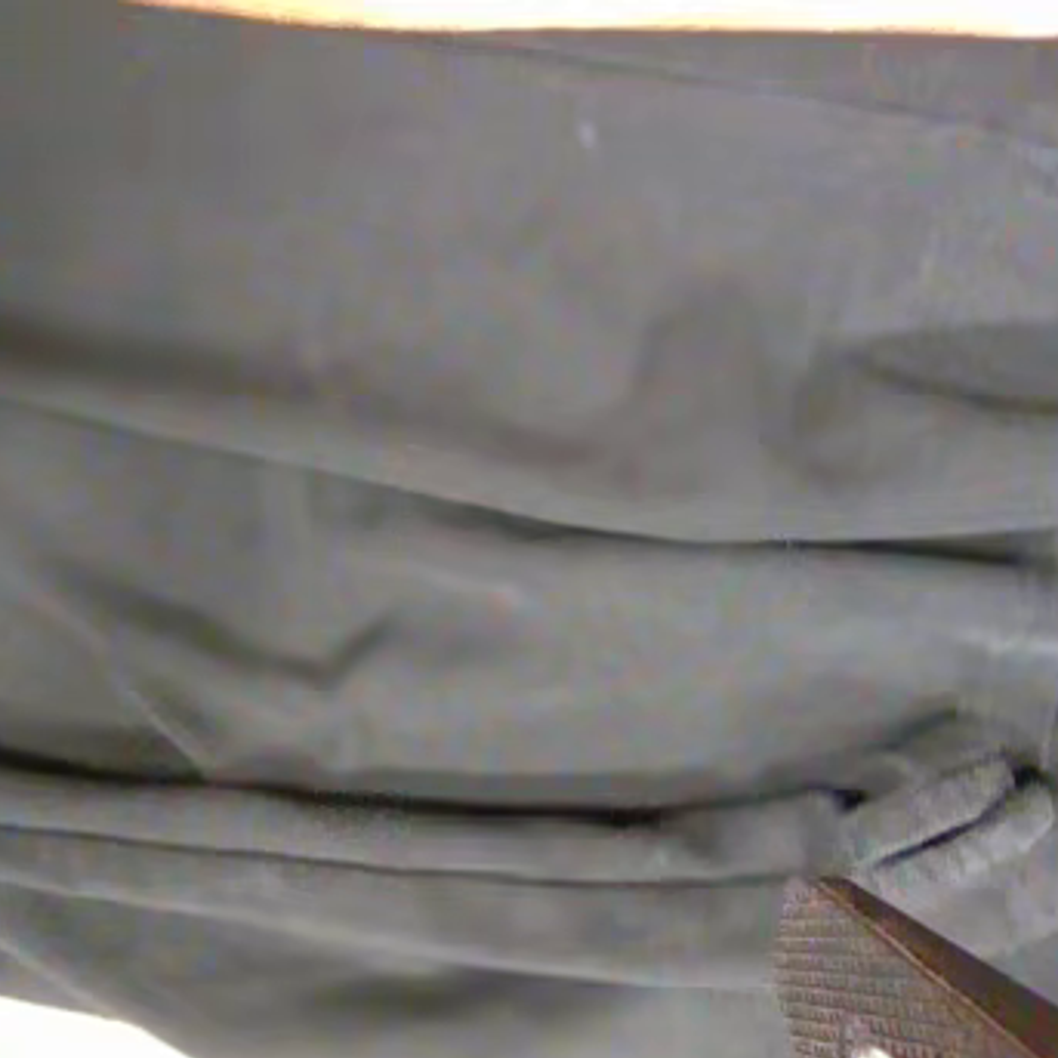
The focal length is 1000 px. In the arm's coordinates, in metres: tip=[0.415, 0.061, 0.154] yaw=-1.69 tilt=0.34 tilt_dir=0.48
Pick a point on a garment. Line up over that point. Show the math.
Garment: at (313, 510)
Going straight down, the gripper lands at: (533, 594)
Error right in the image ≈ -0.058 m
Error up in the image ≈ 0.020 m
Image right, in the arm's axes = (cos(yaw), sin(yaw)) = (cos(-1.69), sin(-1.69)) = (-0.119, -0.993)
Image up, in the arm's axes = (-sin(yaw), cos(yaw)) = (0.993, -0.119)
Move = error right × image right + error up × image up = -0.058 × (-0.119, -0.993) + 0.020 × (0.993, -0.119) = (0.027, 0.055) m
New position = tip + move = (0.415, 0.061) + (0.027, 0.055) = (0.442, 0.116) m
Distance to move = √(0.027² + 0.055²) = 0.061 m
Already lined up (within 0.02 m)? 0.061 ≥ 0.02, so no
